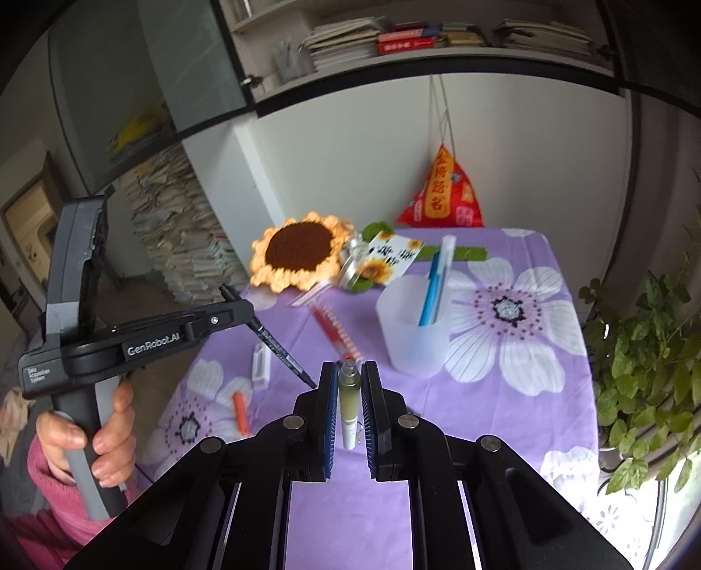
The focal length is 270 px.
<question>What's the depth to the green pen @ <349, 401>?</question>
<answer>about 127 mm</answer>
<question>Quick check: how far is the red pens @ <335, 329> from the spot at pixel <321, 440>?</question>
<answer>about 302 mm</answer>
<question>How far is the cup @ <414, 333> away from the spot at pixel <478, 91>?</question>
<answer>about 578 mm</answer>
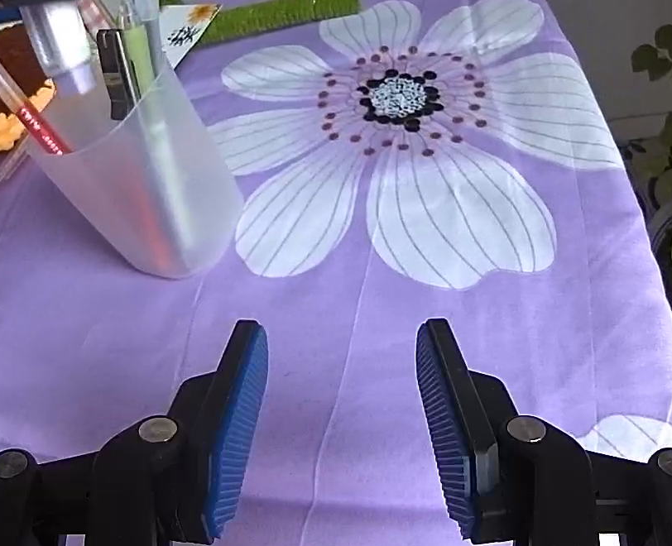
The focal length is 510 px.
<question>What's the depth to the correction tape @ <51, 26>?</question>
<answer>about 159 mm</answer>
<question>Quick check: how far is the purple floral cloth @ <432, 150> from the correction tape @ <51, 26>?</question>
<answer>about 186 mm</answer>
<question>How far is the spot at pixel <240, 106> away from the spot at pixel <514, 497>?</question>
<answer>about 294 mm</answer>
